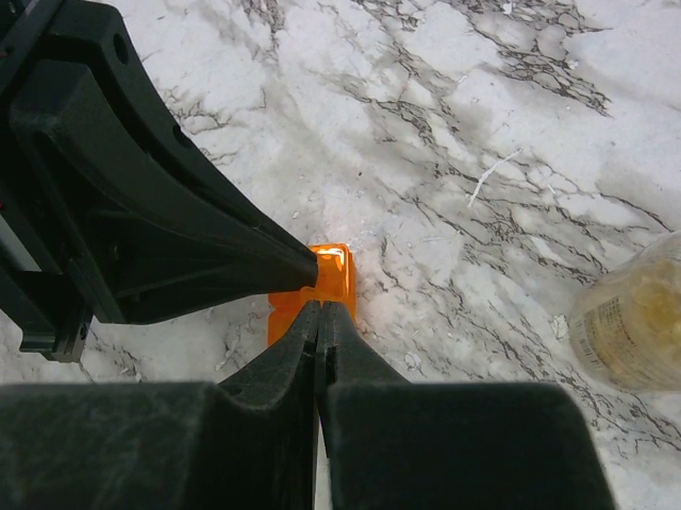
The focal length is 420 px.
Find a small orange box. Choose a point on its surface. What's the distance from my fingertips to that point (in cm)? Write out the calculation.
Where the fingertips would meet: at (323, 308), depth ~ 14.9 cm
Small orange box: at (334, 286), depth ~ 18.7 cm
Forward = object depth - fingertip depth = 18.7 - 14.9 = 3.8 cm
Right of the fingertips ~ 0.3 cm
Down from the fingertips ~ -0.5 cm
Total distance = sqrt(forward**2 + right**2 + down**2) = sqrt(3.8**2 + 0.3**2 + (-0.5)**2) = 3.8 cm
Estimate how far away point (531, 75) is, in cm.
23.0
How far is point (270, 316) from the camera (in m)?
0.190
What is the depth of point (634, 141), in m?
0.207
